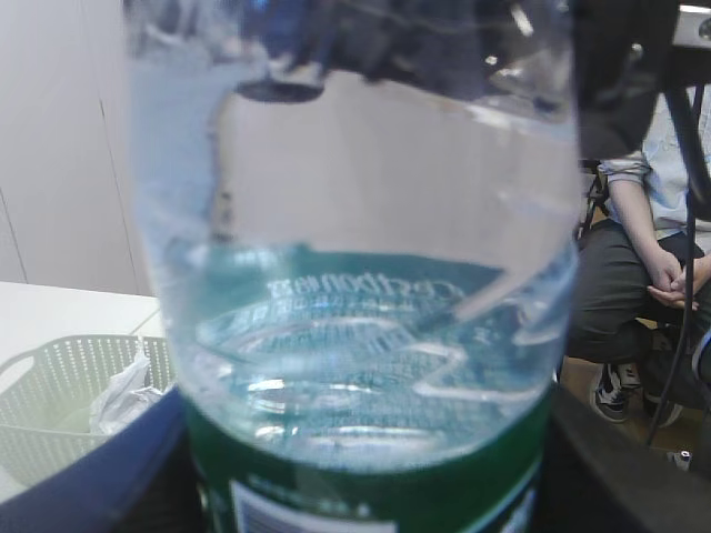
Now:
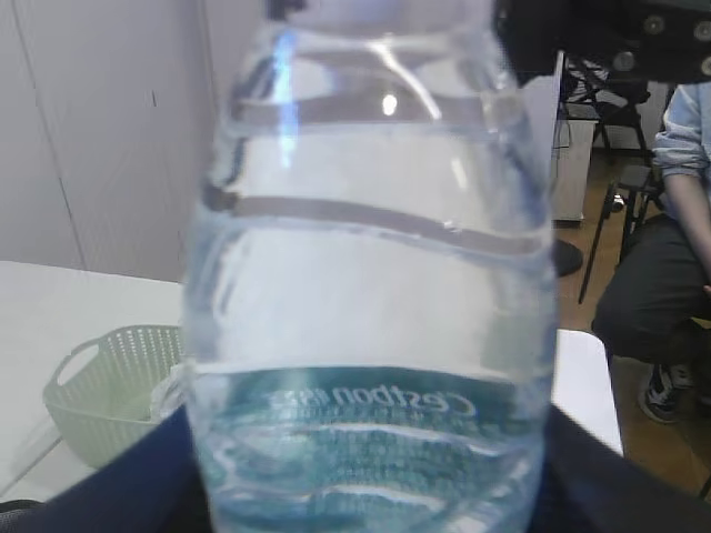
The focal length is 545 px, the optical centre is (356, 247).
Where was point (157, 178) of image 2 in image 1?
[104, 186]
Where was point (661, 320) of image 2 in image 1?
[608, 321]
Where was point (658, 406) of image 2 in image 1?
[608, 406]
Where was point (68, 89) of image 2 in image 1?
[7, 93]
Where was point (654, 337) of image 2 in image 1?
[602, 337]
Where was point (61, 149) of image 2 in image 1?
[0, 156]
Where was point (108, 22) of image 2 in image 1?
[50, 26]
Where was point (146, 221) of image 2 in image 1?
[92, 231]
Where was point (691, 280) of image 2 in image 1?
[635, 281]
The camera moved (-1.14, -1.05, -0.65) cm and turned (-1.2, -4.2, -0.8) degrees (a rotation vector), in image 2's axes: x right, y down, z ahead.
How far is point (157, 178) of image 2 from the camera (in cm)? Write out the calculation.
Match in image 1: (104, 186)
Lens distortion: small
Without the rotation = (104, 186) rotated by (1.2, 4.2, 0.8) degrees = (151, 173)
Shift in x = 151 - 157 = -6 px, too small to triangulate
Depth ≈ 156.5 cm
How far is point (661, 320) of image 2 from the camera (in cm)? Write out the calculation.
Match in image 1: (608, 321)
Lens distortion: small
Without the rotation = (608, 321) rotated by (1.2, 4.2, 0.8) degrees = (656, 316)
Shift in x = 656 - 661 = -5 px, too small to triangulate
Depth ≈ 121.7 cm
